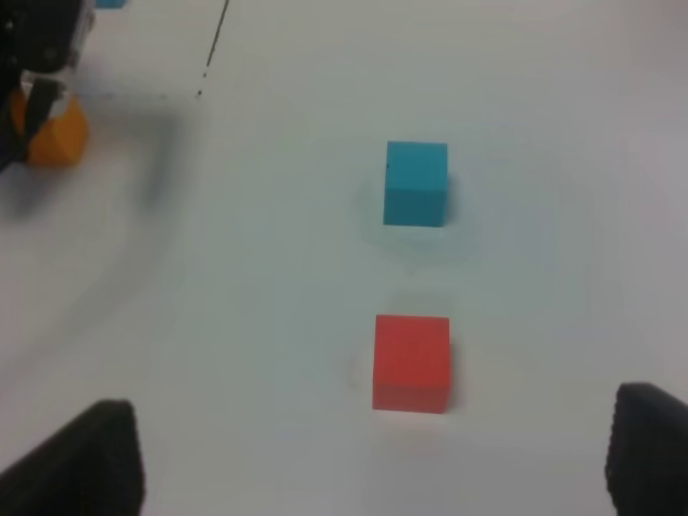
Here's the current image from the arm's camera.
Question: Relative to the hand, does the orange block at pixel (58, 145) fall on the left or right? Reply in plain English.
Answer: With the gripper as reference, the orange block at pixel (58, 145) sits to the left.

Question: Going 11 cm along the direction the fingers point: short of the red matte cube at pixel (412, 370) still?
Answer: Yes.

Question: Looking at the image, how far left or right of the fingertips is the cyan cube at pixel (416, 182)? Reply in plain English.
Answer: Measured left/right from the fingertips, the cyan cube at pixel (416, 182) sits 5.1 cm to the right.

Question: left/right distance from the fingertips to the red matte cube at pixel (412, 370)
Reply in plain English.
Answer: With respect to the gripper tips, the lateral displacement of the red matte cube at pixel (412, 370) is 3.8 cm to the right.

Question: how far do the fingers have to go forward to get to the cyan cube at pixel (416, 182)
Reply in plain English.
Answer: Projected onto the approach axis, the distance from the fingertips to the cyan cube at pixel (416, 182) comes to 30.1 cm.

